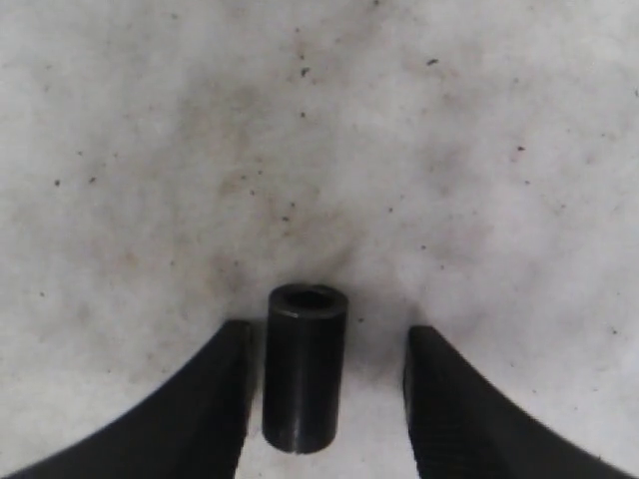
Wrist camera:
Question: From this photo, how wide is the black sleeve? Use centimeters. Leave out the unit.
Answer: 1.6

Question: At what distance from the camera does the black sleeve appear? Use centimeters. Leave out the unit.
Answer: 10.0

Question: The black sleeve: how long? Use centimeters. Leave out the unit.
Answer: 3.5

